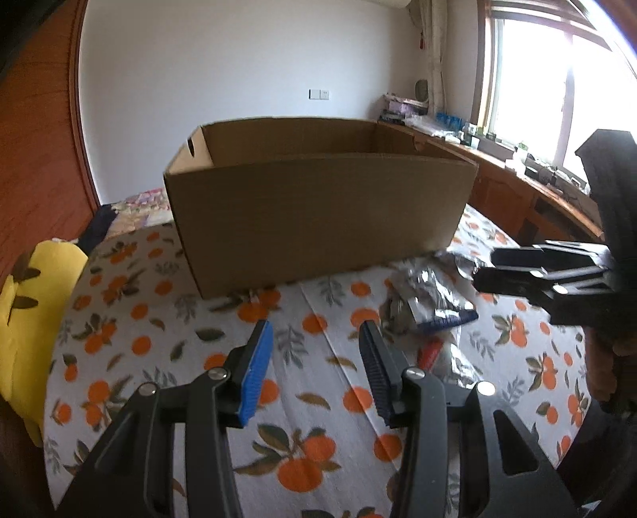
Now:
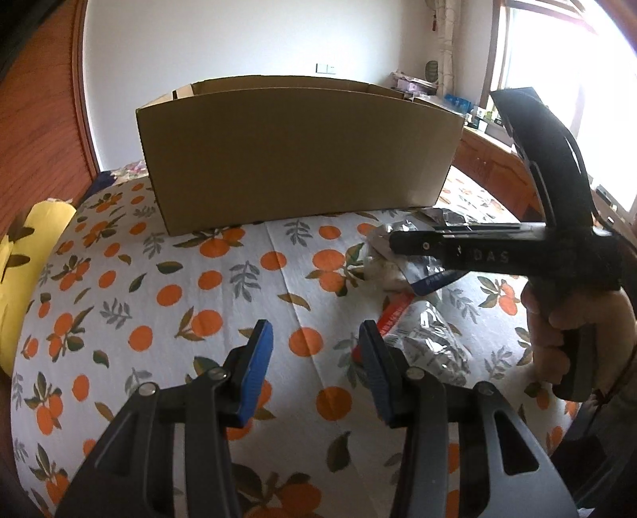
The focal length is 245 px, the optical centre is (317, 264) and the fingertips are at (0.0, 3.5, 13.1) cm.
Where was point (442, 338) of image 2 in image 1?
[469, 378]
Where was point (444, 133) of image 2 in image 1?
[459, 183]
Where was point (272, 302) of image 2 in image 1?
[322, 366]
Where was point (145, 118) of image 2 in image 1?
[175, 184]
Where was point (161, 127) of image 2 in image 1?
[194, 196]
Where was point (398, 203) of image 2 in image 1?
[416, 251]
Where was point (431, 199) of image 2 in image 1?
[444, 242]
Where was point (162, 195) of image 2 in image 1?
[195, 262]
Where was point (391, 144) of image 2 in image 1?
[414, 200]
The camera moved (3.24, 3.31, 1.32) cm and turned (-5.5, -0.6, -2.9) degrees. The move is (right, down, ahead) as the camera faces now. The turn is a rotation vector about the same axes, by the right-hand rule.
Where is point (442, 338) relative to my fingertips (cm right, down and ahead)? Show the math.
Same point in image 1: (469, 378)
Lens distortion: too large to triangulate
Depth ~ 12.9 cm
Right of the camera ~ 7.6 cm
Down from the camera ~ 4.4 cm
Offset = (right, down, depth) - fingertips = (7.6, 4.4, 12.9) - (0.0, 3.5, 13.1) = (7.6, 0.9, -0.2) cm
Would the fingertips close on that exact spot? no
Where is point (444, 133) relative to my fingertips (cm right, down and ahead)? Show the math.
Same point in image 1: (459, 183)
Lens distortion: too large to triangulate
Depth ~ 20.0 cm
Right of the camera ~ 13.1 cm
Down from the camera ~ -13.4 cm
Offset = (right, down, depth) - fingertips = (13.1, -13.4, 20.0) - (0.0, 3.5, 13.1) = (13.1, -16.9, 6.9) cm
Would the fingertips close on that exact spot? no
